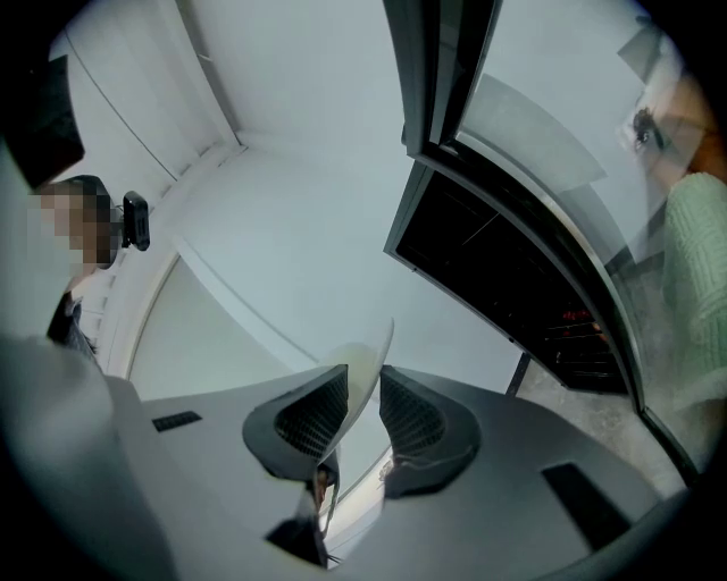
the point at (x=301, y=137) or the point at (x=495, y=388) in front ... The point at (x=495, y=388).
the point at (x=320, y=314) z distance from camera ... 29.0 in.
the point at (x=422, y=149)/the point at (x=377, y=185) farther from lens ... The point at (x=377, y=185).
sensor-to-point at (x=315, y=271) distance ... 30.9 in.
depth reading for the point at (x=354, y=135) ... 25.0 in.
